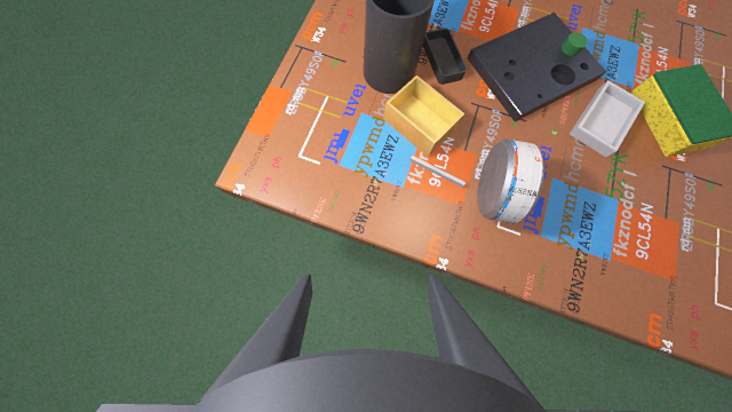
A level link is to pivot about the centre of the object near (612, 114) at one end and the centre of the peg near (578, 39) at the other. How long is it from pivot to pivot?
10.4 centimetres
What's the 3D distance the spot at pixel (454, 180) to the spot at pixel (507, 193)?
8.2 centimetres
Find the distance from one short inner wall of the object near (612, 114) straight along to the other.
8.0 centimetres
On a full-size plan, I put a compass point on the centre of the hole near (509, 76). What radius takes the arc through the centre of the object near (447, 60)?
8.7 centimetres
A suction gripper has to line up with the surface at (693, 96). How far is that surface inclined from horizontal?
0°
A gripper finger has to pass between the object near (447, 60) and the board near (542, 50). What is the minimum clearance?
1.6 centimetres
